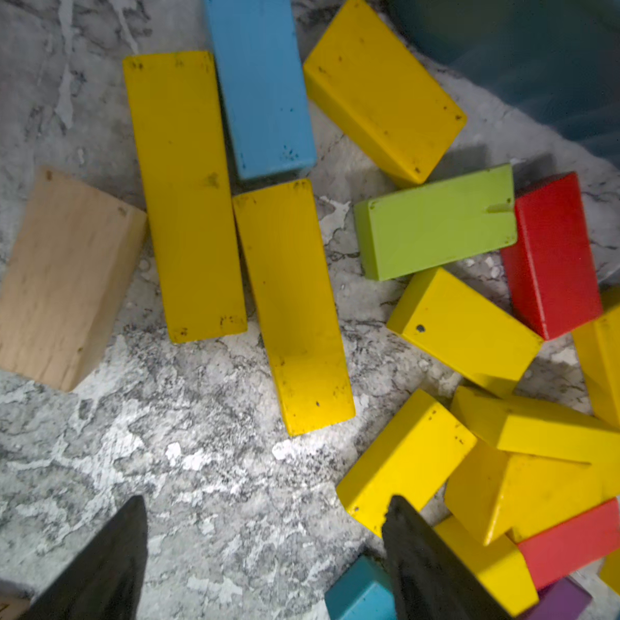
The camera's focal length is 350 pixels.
Input: Sanity check: how long is the short yellow block near x=444, y=317 really? Use inches.
Output: Maybe 2.4 inches.
Input: To pick up the yellow bar near x=172, y=87, how wide is it across? Use inches.
Output: That'd be about 1.1 inches.
Input: In this picture, how far from the camera is the yellow bar near x=172, y=87? Use inches.
Output: I'd estimate 4.3 inches.
Input: Check the length of the red block near x=551, y=261. Use inches.
Output: around 2.4 inches
